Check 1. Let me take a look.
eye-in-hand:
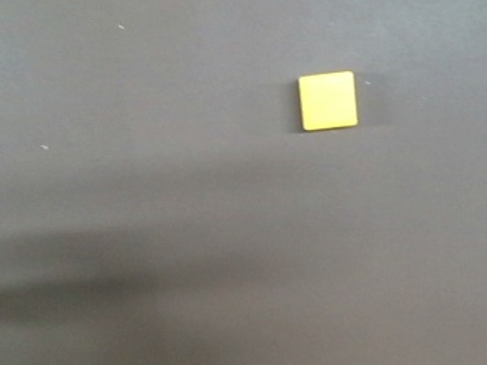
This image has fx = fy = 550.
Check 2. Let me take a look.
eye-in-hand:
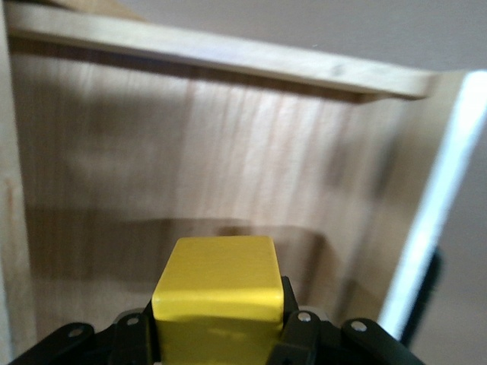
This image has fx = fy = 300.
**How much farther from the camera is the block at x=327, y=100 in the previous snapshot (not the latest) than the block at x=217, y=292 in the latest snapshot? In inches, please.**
16.4

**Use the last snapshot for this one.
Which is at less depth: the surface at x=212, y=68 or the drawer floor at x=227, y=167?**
surface at x=212, y=68

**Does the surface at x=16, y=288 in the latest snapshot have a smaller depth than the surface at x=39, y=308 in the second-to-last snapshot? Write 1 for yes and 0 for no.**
1

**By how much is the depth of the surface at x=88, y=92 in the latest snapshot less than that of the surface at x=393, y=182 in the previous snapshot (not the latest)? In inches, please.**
16.0

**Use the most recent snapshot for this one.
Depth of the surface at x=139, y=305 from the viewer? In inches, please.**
8.2

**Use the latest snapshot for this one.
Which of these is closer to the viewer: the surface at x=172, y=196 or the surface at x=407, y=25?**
surface at x=172, y=196

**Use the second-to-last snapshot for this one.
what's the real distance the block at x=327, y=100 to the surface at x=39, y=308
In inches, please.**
16.1

